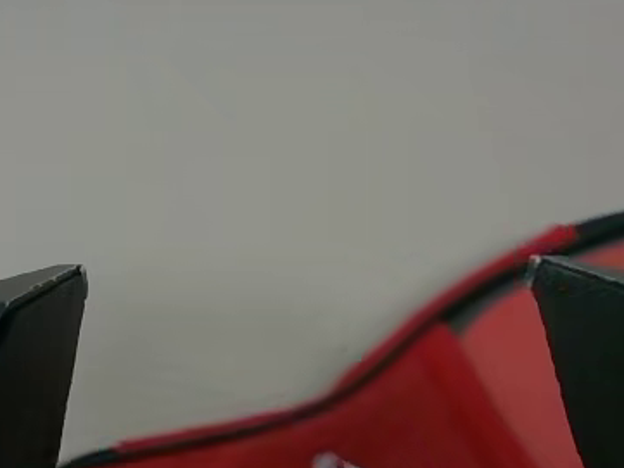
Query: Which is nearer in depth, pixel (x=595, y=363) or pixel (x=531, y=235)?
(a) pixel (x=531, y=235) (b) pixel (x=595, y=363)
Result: (b)
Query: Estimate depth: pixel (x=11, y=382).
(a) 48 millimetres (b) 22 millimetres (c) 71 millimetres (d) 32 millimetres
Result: (c)
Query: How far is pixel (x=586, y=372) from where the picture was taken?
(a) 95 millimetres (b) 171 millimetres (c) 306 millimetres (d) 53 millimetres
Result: (a)
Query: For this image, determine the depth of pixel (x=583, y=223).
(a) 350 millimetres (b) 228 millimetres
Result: (b)
